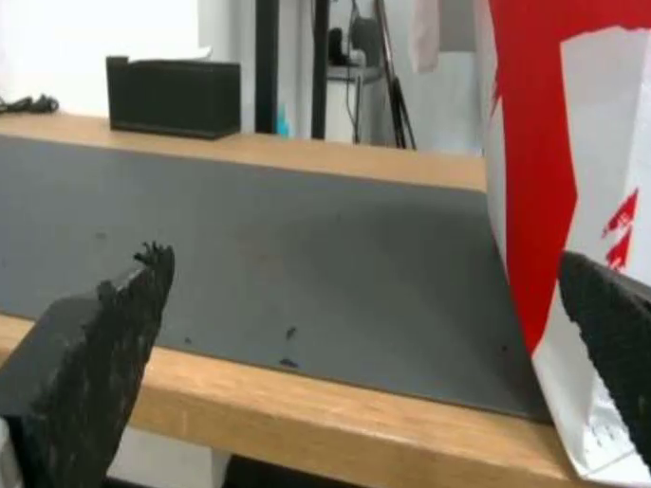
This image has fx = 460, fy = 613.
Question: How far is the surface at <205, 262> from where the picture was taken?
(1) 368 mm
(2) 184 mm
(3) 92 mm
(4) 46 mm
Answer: 1

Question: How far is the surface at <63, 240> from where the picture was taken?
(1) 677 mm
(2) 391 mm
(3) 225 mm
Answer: 2

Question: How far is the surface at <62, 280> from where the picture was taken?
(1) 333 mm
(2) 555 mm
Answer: 1

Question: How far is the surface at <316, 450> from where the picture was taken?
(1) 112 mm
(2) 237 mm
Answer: 2

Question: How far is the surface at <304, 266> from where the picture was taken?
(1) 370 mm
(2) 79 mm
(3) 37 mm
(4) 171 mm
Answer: 1

